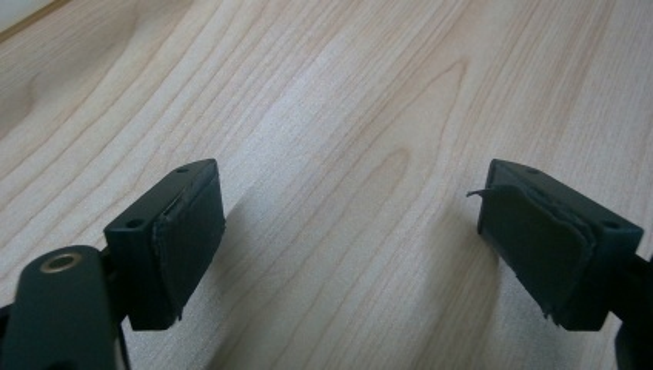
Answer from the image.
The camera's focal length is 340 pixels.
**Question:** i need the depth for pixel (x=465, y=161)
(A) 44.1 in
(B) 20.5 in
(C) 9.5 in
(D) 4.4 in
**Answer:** (D) 4.4 in

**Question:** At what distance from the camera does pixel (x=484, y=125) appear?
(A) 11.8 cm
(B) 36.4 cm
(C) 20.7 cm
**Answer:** (A) 11.8 cm

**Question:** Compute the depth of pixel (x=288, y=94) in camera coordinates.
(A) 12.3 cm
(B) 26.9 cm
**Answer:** (A) 12.3 cm

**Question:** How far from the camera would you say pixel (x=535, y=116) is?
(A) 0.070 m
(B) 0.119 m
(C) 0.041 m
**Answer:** (B) 0.119 m

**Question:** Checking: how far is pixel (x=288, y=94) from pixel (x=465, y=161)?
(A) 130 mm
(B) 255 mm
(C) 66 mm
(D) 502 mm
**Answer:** (C) 66 mm

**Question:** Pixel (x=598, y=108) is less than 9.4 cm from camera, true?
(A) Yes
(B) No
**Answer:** (B) No

